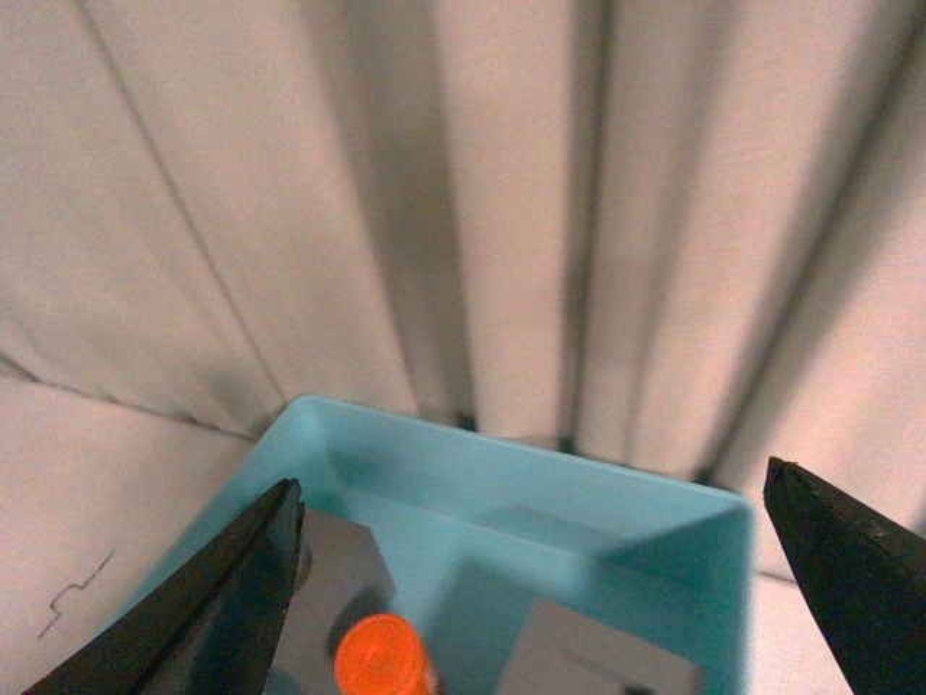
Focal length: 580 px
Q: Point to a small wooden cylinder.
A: I can't tell, because I don't see any small wooden cylinder.
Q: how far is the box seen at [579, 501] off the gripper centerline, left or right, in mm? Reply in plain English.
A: 63 mm to the right, approximately.
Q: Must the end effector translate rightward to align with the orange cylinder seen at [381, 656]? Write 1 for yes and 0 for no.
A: 0
